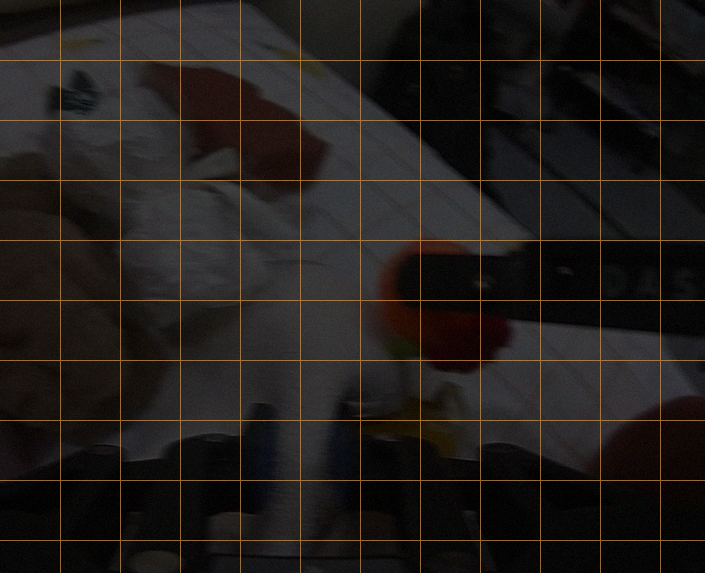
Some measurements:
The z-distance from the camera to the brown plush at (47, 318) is 5 inches.
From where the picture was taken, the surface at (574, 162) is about 57 inches away.
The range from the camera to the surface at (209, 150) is 9 inches.
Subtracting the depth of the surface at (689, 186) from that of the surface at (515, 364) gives -54 inches.
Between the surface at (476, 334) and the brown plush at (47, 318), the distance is 6 inches.
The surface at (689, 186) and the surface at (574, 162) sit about 26 inches from each other.
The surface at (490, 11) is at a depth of 50 inches.
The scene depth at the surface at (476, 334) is 7 inches.
